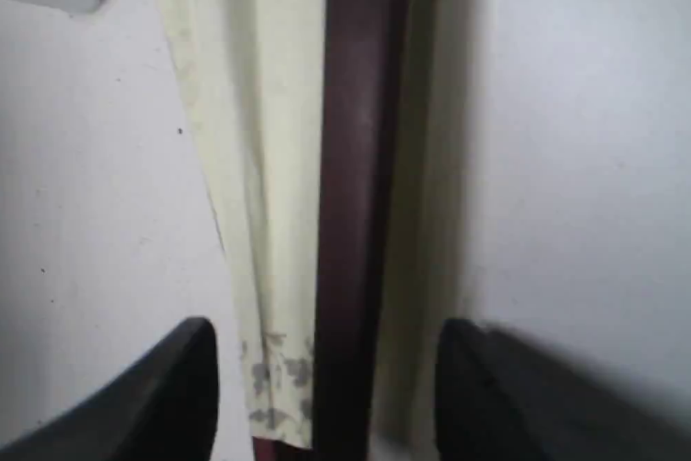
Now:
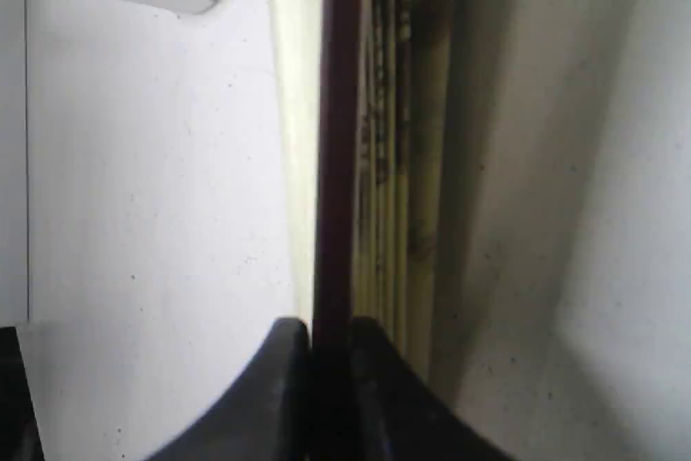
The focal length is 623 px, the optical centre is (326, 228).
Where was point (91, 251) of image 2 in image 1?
[3, 252]
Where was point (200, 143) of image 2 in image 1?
[98, 137]
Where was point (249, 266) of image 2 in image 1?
[147, 251]
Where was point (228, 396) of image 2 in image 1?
on the gripper
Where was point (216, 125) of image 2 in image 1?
[111, 119]
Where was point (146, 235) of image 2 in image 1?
[53, 230]
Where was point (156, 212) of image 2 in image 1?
[61, 207]
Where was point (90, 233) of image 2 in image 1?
[0, 234]
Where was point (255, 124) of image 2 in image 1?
[145, 116]
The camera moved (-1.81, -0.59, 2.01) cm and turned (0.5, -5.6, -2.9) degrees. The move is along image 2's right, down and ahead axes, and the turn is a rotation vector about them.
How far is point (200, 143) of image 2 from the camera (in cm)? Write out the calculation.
In image 1: (98, 137)
Lens distortion: small
Without the rotation = (98, 137) rotated by (-0.5, 5.6, 2.9) degrees = (170, 136)
Shift in x = 170 - 200 = -30 px
Pixels from centre = 170 - 326 = -156 px
Depth = (focal length * move right - pixels from centre * move ahead) / shift = (623 * (-1.81) - (-156) * 2.01) / (-30) = (-1127.63 - (-313.56)) / (-30) = -814.07 / (-30) = 27.1 cm
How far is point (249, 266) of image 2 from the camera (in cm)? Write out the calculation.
In image 1: (147, 251)
Lens distortion: small
Without the rotation = (147, 251) rotated by (-0.5, 5.6, 2.9) degrees = (210, 248)
Shift in x = 210 - 249 = -39 px
Pixels from centre = 210 - 326 = -116 px
Depth = (focal length * move right - pixels from centre * move ahead) / shift = (623 * (-1.81) - (-116) * 2.01) / (-39) = (-1127.63 - (-233.16)) / (-39) = -894.47 / (-39) = 22.9 cm
